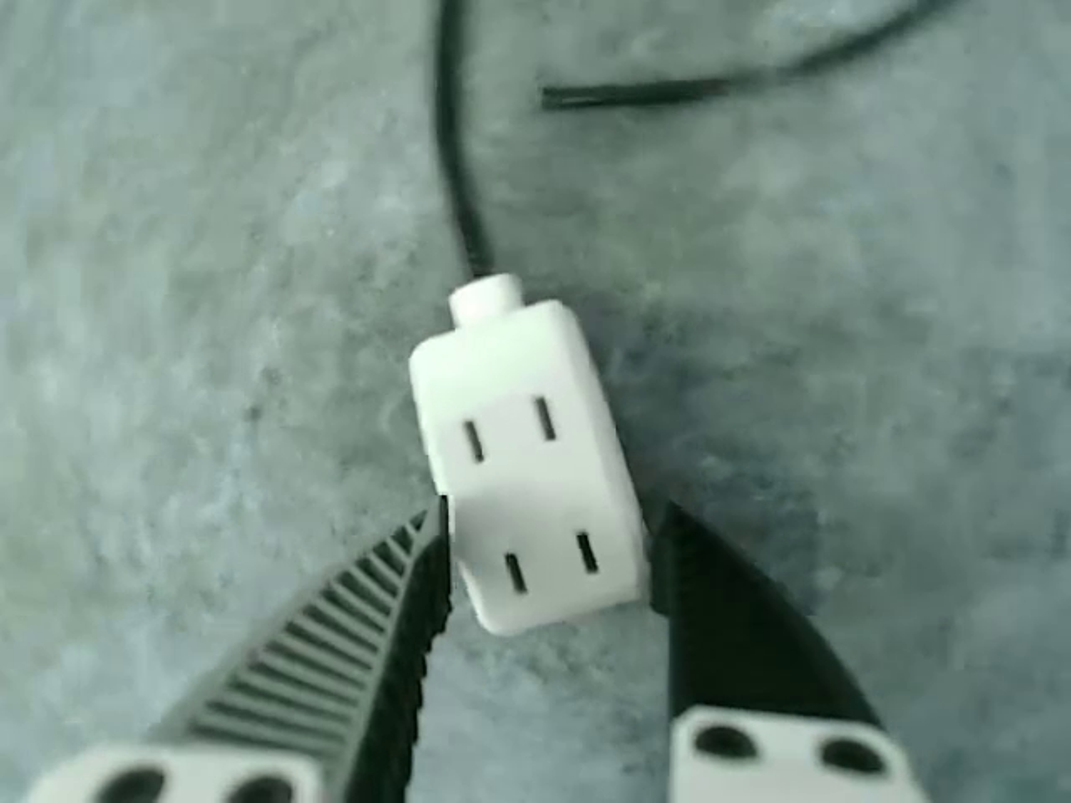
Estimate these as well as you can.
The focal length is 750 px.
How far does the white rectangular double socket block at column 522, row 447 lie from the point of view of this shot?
about 112 mm
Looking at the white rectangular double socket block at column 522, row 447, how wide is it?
about 28 mm
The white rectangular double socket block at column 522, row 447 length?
about 54 mm
